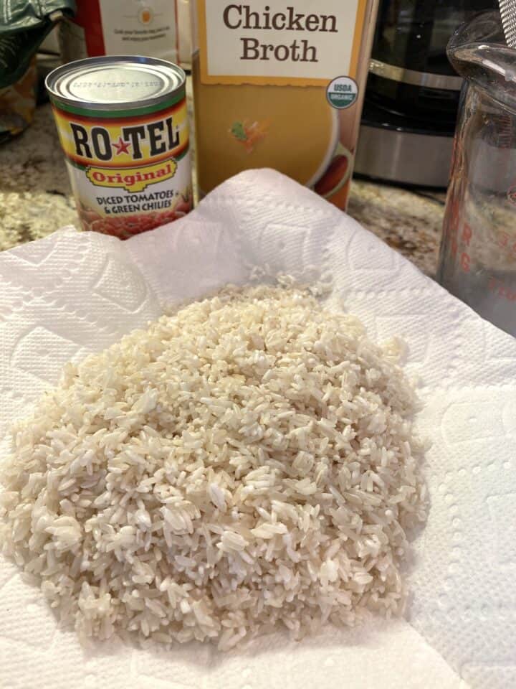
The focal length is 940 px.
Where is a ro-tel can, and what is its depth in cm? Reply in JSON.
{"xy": [125, 141], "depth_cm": 45.6}
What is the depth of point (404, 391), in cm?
42.0
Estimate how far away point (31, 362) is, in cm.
42.4
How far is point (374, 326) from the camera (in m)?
0.454
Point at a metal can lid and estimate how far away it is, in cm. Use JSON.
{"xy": [115, 81], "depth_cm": 47.3}
